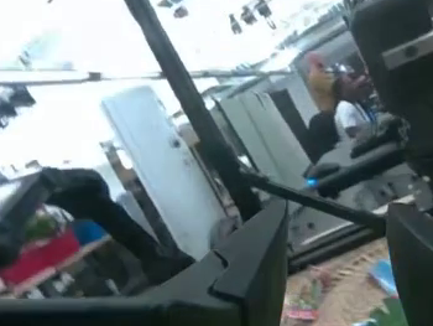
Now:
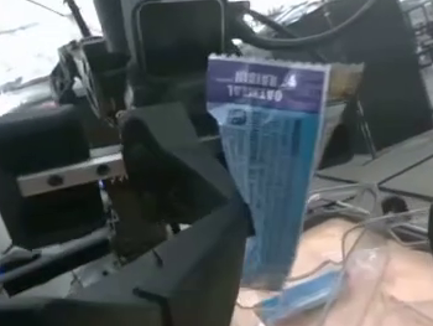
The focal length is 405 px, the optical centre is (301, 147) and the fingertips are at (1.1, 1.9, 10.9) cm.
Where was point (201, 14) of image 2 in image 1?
out of view
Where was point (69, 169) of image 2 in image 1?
[420, 39]
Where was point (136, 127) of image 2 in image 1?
out of view
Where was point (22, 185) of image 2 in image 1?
[386, 60]
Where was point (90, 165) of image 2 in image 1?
out of view
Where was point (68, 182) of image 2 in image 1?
[421, 52]
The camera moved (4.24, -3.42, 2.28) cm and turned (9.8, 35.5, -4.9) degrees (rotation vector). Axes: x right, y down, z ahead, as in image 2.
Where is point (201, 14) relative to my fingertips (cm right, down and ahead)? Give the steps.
In image 1: out of view, so can't triangulate
Estimated depth ≈ 20.9 cm
Right of the camera = (x − centre x) × depth / focal length = (201 − 301) × 20.9 / 405 = -5.2 cm
Down from the camera = (y − centre y) × depth / focal length = (14 − 147) × 20.9 / 405 = -6.9 cm
Offset = (right, down, depth) − fingertips = (-5.2, -6.9, 20.9) − (1.1, 1.9, 10.9) = (-6.3, -8.8, 10.0) cm
If I closed now, would that point be between the fingertips? no
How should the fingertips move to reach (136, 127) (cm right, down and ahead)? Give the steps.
In image 1: out of view, so can't triangulate
Estimated depth ≈ 18.4 cm
Right of the camera = (x − centre x) × depth / focal length = (136 − 301) × 18.4 / 405 = -7.5 cm
Down from the camera = (y − centre y) × depth / focal length = (127 − 147) × 18.4 / 405 = -0.9 cm
Offset = (right, down, depth) − fingertips = (-7.5, -0.9, 18.4) − (1.1, 1.9, 10.9) = (-8.6, -2.8, 7.5) cm
If I closed now, would that point be between the fingertips? no
